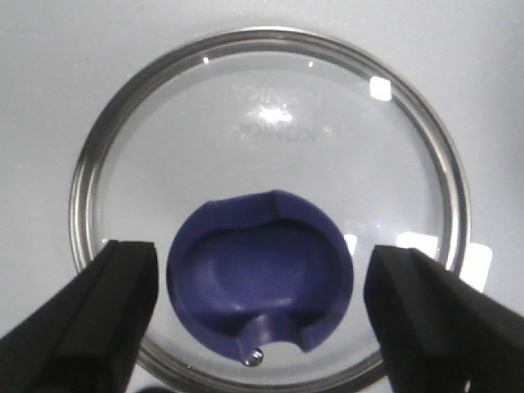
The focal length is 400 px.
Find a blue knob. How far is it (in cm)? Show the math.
Position in the image: (260, 274)
Edges: (169, 293), (352, 260)
Span in the image = sqrt((352 - 169)**2 + (293 - 260)**2) = 186 px
True span ~ 6.2 cm
Depth = focal length * true span / span in the image = 400 * 6.2 / 186 = 13.3 cm
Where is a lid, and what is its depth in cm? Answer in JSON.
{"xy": [270, 213], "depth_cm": 13.4}
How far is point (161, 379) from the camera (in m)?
0.199
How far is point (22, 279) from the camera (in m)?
0.199
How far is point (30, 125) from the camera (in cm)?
18.7
